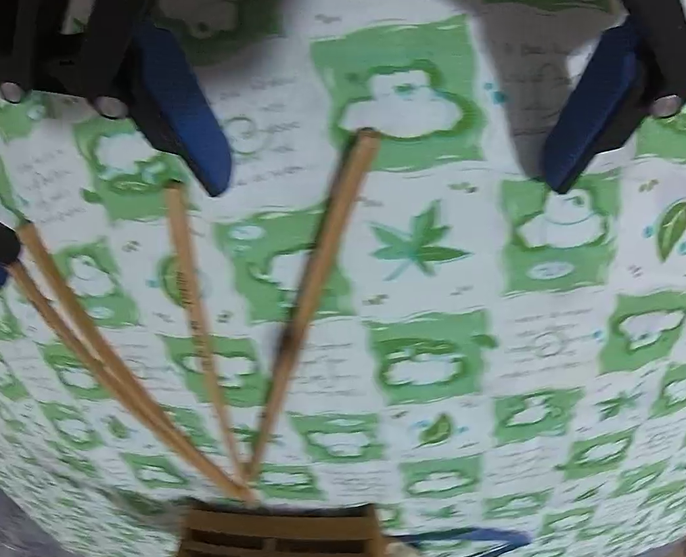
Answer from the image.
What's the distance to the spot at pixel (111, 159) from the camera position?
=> Around 4.8 inches.
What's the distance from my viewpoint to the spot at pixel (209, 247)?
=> Around 5.4 inches.
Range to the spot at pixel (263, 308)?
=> Around 5.9 inches.
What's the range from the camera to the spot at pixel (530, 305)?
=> Around 5.3 inches.
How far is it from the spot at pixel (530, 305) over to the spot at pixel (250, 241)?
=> Around 4.0 inches.
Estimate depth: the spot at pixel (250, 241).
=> Around 5.3 inches.
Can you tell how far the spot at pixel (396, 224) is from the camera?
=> Around 5.0 inches.
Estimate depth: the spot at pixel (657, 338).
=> Around 5.4 inches.
